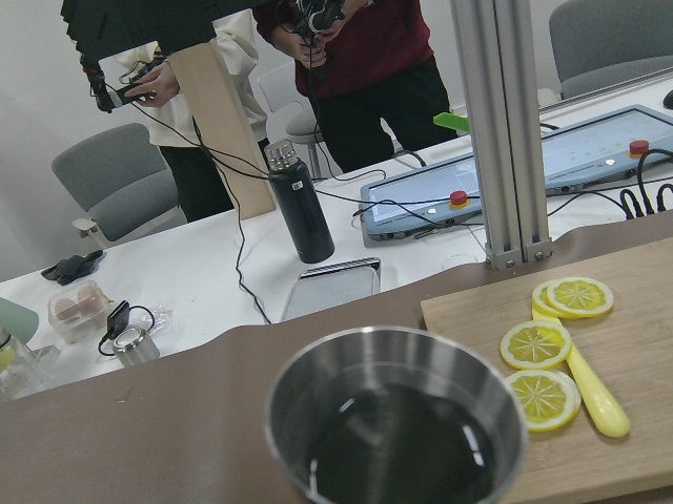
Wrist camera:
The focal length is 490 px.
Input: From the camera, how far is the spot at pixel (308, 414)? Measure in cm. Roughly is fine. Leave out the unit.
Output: 32
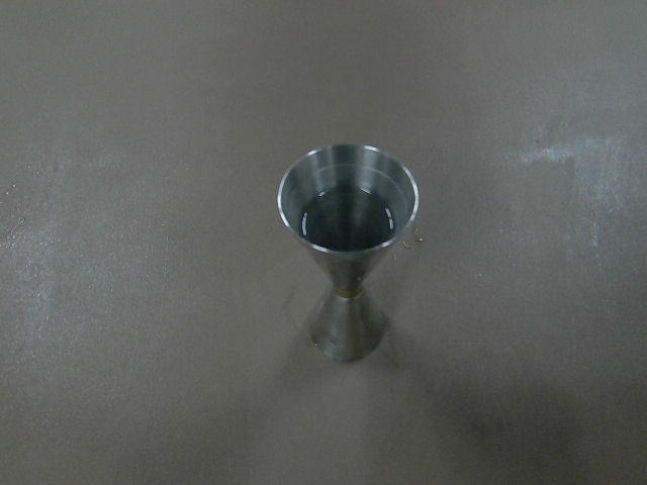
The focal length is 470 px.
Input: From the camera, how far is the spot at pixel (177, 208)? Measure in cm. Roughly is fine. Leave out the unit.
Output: 30
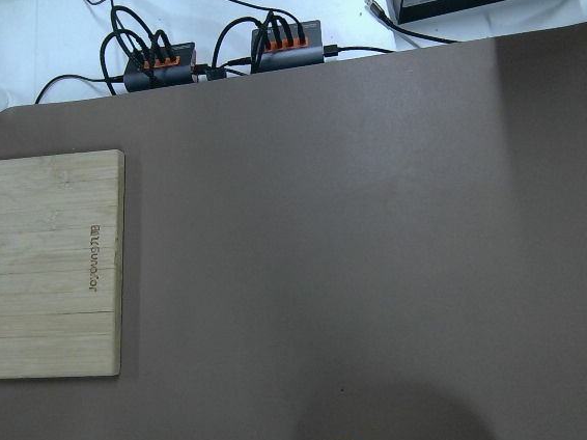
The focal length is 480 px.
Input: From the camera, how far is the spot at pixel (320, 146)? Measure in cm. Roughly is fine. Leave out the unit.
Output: 51
